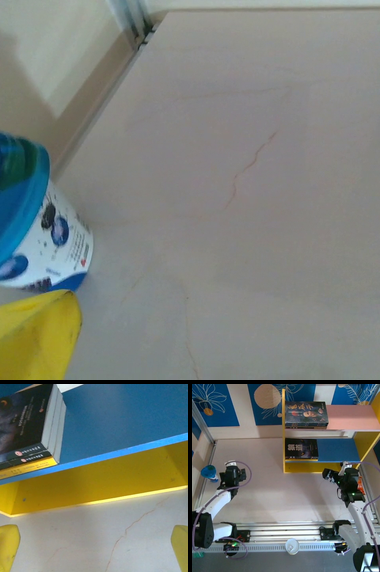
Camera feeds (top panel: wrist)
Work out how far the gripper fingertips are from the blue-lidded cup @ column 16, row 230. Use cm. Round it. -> 14 cm.
